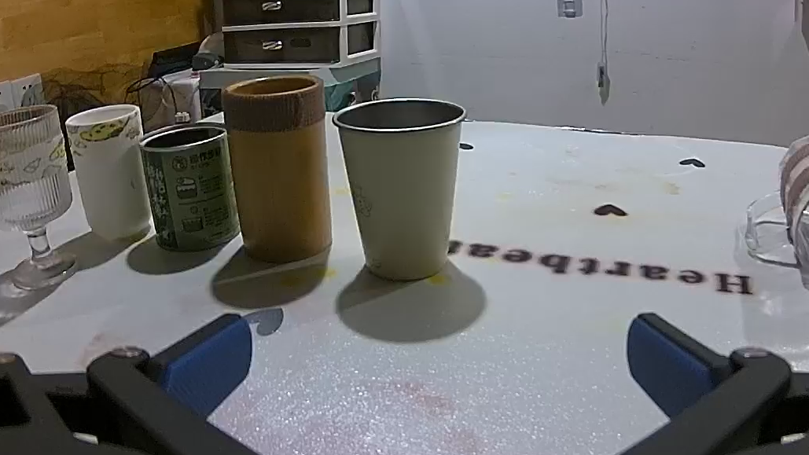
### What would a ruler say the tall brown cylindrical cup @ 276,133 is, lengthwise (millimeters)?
133 mm.

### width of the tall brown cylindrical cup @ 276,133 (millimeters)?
65 mm.

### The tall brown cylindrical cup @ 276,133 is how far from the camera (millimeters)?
367 mm.

